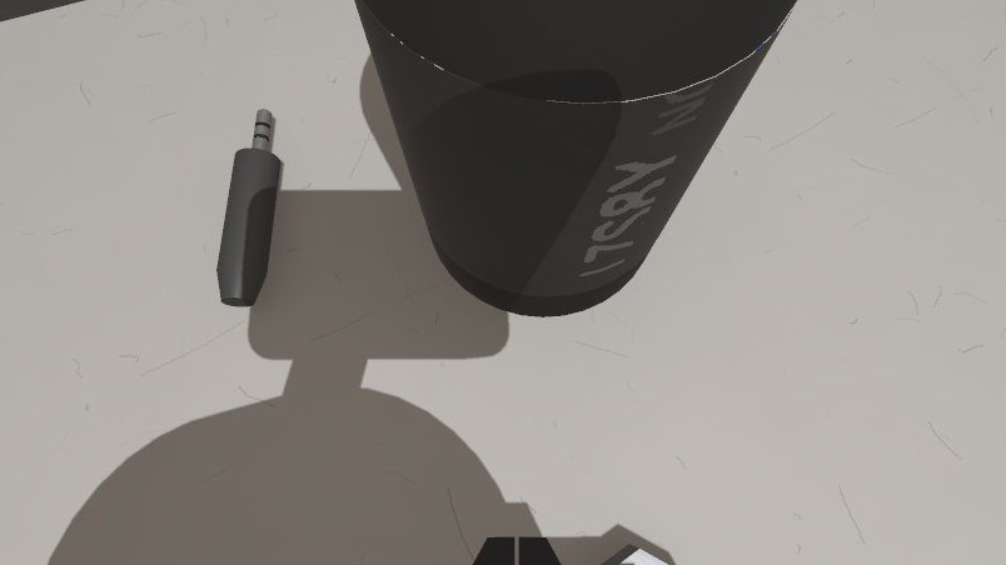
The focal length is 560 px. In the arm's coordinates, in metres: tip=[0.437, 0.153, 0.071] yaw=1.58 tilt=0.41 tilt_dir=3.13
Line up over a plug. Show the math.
Plug: pixel (249, 219)
Going straight down, the gripper lands at: (516, 548)
Error right in the picture ≈ -0.060 m
Error up in the picture ≈ 0.068 m
Picture right, in the arm's axes = (cos(yaw), sin(yaw)) = (cos(1.58), sin(1.58)) = (-0.009, 1.000)
Picture up, in the arm's axes = (-sin(yaw), cos(yaw)) = (-1.000, -0.009)
Move = error right × picture right + error up × picture up = -0.060 × (-0.009, 1.000) + 0.068 × (-1.000, -0.009) = (-0.067, -0.061) m
New position = tip + move = (0.437, 0.153) + (-0.067, -0.061) = (0.370, 0.092) m
Distance to move = √((-0.067)² + (-0.061)²) = 0.091 m
Lined up before the move (within 0.02 m)? 0.091 ≥ 0.02, so no
